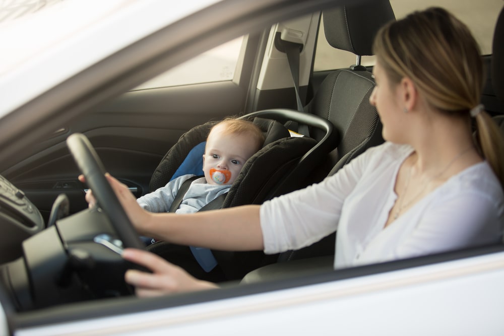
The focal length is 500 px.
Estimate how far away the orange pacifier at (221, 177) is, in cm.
190.0
